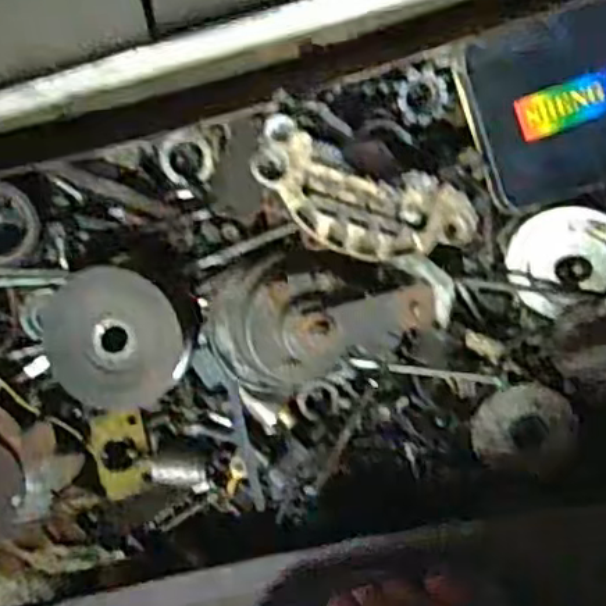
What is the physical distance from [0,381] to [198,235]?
0.145m

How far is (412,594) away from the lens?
0.497 m

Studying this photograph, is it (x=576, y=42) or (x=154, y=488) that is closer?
(x=576, y=42)

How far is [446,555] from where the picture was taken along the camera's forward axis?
0.503m

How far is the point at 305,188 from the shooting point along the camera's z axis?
0.414 meters

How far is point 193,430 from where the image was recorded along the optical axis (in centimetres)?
49.2

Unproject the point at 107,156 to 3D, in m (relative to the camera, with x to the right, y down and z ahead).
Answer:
(-0.115, -0.086, 0.492)

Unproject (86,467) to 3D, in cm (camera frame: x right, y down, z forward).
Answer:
(-13.2, 10.1, 50.0)

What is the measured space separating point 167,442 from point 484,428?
0.194m

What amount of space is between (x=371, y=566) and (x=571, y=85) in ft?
0.977

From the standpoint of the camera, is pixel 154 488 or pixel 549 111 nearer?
pixel 549 111

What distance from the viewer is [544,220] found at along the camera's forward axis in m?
0.461

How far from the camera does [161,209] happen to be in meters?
0.476

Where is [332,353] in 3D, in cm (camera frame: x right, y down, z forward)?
(1.6, 2.7, 44.2)

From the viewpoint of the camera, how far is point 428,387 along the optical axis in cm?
50.0

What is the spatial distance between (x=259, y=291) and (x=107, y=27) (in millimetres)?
145

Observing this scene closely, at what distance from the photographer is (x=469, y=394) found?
1.654 feet

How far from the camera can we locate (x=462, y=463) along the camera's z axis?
20.13 inches

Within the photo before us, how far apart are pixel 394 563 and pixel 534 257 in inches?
7.91

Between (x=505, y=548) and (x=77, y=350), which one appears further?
(x=505, y=548)

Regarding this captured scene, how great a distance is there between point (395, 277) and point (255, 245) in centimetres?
8.1
